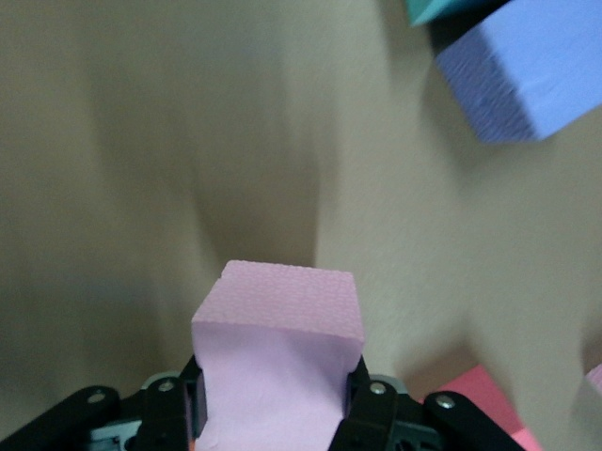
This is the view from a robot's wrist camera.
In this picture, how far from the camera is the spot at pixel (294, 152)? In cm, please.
~22.2 cm

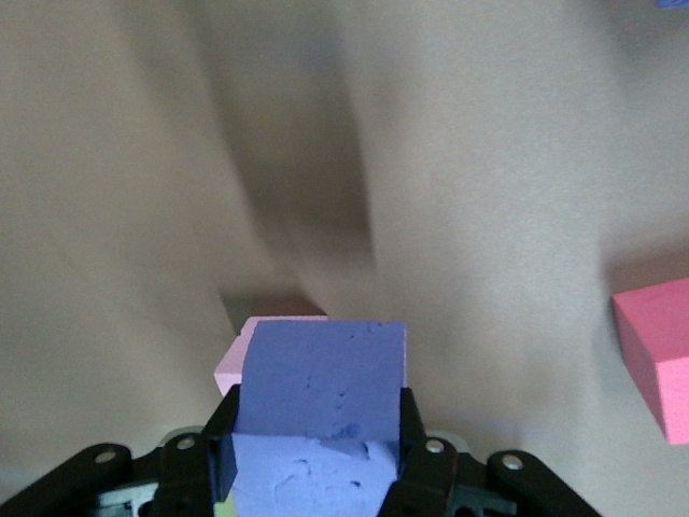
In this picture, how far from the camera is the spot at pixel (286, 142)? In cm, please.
~23.4 cm

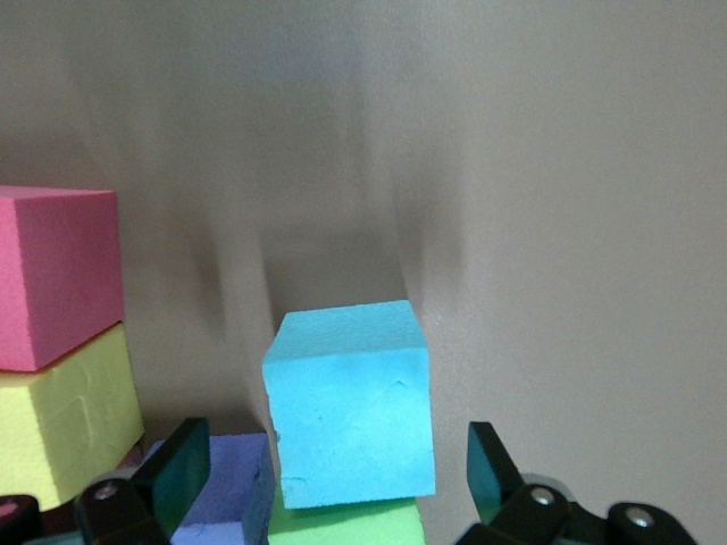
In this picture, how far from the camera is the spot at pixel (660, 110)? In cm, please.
~19.2 cm

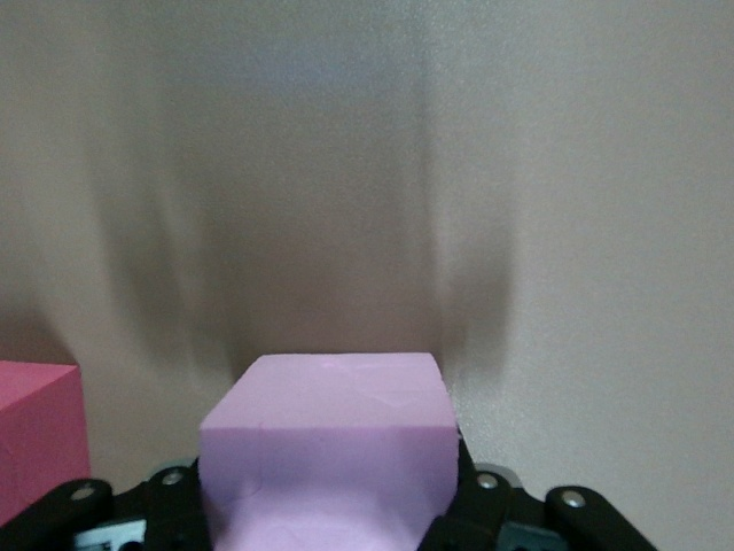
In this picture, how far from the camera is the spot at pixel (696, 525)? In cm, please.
~17.2 cm

